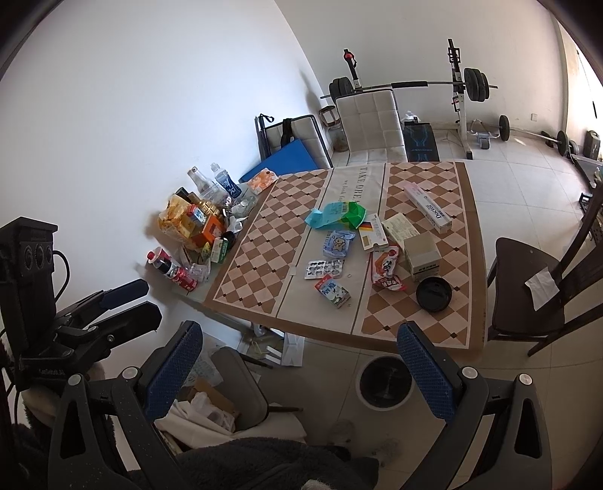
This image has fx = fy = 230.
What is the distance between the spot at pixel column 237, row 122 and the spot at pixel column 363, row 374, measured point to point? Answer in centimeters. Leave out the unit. 150.5
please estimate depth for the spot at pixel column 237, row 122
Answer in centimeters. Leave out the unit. 122.4
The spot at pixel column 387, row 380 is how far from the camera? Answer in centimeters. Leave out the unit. 90.8
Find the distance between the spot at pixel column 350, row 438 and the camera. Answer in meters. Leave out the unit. 0.879
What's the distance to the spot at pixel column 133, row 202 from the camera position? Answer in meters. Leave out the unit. 0.766
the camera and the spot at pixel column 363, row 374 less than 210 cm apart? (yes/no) Yes.
